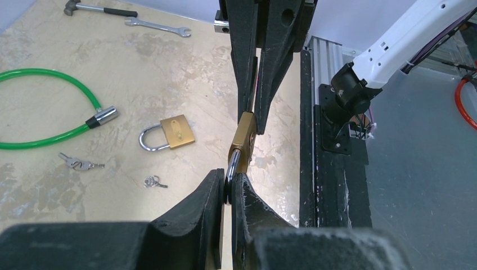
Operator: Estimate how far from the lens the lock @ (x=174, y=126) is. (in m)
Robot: around 0.486 meters
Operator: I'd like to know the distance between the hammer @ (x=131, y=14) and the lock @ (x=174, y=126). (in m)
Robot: around 0.378 meters
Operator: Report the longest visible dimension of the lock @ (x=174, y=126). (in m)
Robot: around 0.100 meters
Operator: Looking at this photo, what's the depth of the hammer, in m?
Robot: around 0.642 meters
